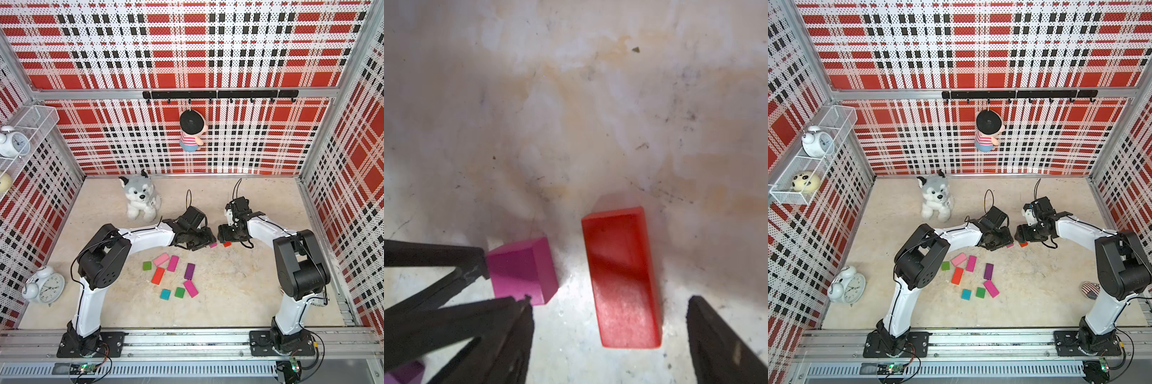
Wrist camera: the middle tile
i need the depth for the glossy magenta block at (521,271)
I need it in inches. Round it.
approx. 5 in
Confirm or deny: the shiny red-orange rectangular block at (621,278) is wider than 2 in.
no
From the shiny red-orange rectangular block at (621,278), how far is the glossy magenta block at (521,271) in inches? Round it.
approx. 2 in
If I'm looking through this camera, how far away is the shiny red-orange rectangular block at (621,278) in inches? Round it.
approx. 4 in
